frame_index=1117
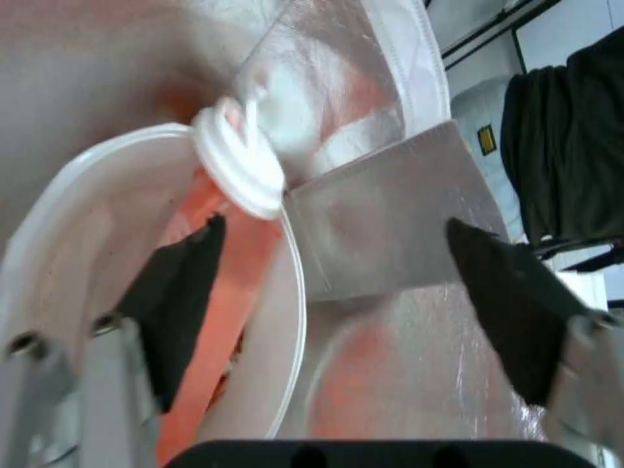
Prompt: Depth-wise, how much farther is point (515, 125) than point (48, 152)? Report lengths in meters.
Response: 0.501

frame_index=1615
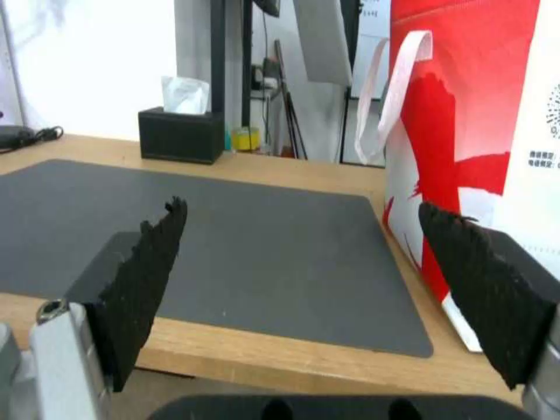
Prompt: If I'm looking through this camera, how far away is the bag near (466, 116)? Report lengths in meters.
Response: 0.281

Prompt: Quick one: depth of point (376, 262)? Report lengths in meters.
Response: 0.419

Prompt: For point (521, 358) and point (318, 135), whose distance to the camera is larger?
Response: point (318, 135)

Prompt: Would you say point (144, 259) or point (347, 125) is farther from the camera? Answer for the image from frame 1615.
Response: point (347, 125)

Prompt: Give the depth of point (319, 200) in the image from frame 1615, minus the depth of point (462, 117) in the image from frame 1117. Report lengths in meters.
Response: -0.201

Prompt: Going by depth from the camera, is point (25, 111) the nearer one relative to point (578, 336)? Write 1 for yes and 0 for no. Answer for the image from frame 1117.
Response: 0

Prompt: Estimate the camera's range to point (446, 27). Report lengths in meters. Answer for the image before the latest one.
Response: 2.279

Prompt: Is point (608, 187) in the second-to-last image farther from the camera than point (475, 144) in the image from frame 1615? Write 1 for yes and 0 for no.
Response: 1

